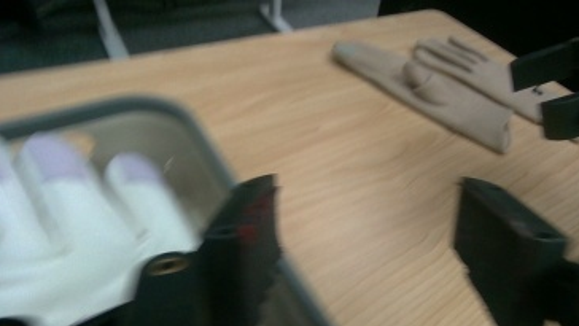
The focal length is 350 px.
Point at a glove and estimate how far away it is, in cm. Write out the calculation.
Location: (428, 91)
Opposite edges: (334, 45), (509, 133)
Size in the image = √((509 - 334)² + (133 - 45)²) = 196 px
True size ≈ 23.5 cm
Depth = focal length × true size / size in the image = 350 × 23.5 / 196 = 42.0 cm
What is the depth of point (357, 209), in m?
0.295
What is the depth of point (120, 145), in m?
0.220
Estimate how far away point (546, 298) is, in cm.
7.2
